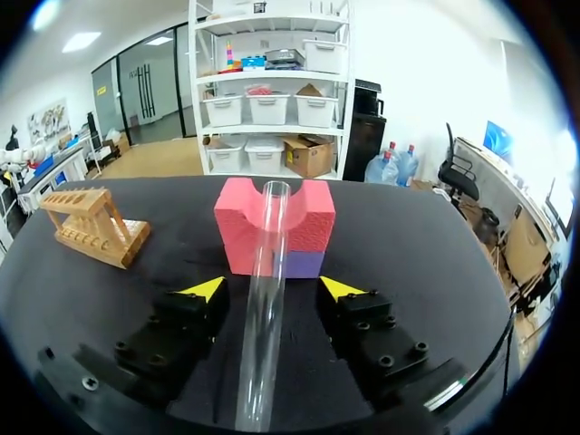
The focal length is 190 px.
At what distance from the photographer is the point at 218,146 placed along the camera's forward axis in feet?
4.842

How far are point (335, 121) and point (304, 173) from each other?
22.27 inches

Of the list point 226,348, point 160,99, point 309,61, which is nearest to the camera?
point 226,348

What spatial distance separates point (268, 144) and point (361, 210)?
53.36 inches

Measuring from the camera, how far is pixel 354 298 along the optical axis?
7.6 cm

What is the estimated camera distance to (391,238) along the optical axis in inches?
8.11

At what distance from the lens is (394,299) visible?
14.3 cm

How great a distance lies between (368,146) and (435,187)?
4.283 ft

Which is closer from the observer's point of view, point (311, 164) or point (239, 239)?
point (239, 239)

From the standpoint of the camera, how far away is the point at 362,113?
51.80 inches

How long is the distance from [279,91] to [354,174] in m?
1.011

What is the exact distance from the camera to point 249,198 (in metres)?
0.135

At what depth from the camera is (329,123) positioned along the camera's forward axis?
4.058ft

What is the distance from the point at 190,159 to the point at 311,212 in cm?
257.1

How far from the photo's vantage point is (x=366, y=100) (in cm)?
135.7

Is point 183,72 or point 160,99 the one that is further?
point 160,99

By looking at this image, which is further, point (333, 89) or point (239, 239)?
point (333, 89)

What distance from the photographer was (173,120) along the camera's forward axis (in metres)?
2.942

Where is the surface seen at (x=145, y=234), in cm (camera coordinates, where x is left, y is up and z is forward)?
(16.5, -3.0, 19.7)

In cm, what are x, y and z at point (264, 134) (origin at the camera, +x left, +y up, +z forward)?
(12.6, 69.5, 166.1)

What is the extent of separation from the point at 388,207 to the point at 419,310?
16.7cm

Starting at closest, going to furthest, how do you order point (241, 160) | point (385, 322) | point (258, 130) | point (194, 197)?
point (385, 322)
point (194, 197)
point (258, 130)
point (241, 160)

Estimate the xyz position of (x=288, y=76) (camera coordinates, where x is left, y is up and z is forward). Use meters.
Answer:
(-0.072, 0.900, 1.060)
